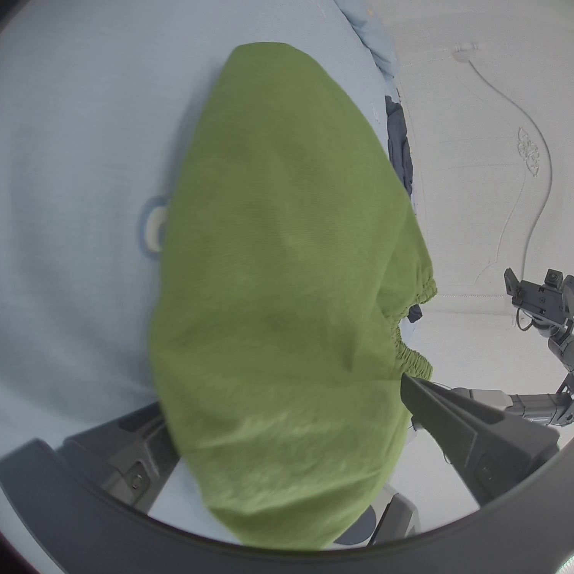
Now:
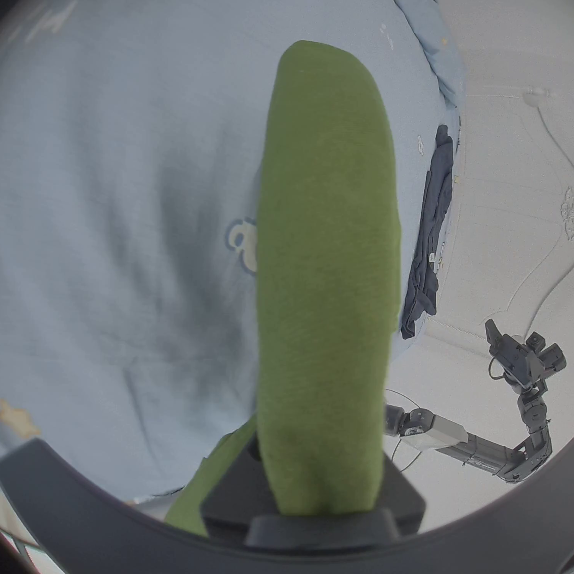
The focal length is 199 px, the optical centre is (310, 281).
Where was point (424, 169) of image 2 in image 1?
[384, 137]
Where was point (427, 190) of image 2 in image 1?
[392, 159]
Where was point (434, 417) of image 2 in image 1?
[470, 392]
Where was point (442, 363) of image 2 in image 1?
[450, 333]
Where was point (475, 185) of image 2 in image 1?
[430, 151]
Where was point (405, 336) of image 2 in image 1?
[412, 319]
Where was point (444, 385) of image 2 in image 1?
[459, 355]
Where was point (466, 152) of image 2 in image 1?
[412, 122]
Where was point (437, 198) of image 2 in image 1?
[402, 167]
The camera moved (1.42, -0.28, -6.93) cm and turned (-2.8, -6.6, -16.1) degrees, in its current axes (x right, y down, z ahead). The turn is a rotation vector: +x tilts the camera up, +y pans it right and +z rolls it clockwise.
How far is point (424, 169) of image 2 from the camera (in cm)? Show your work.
In image 1: (384, 137)
Lens distortion: too large to triangulate
Depth by eye ≈ 38.3 cm
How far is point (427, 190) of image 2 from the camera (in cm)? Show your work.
In image 1: (392, 159)
Lens distortion: too large to triangulate
Depth by eye ≈ 41.7 cm
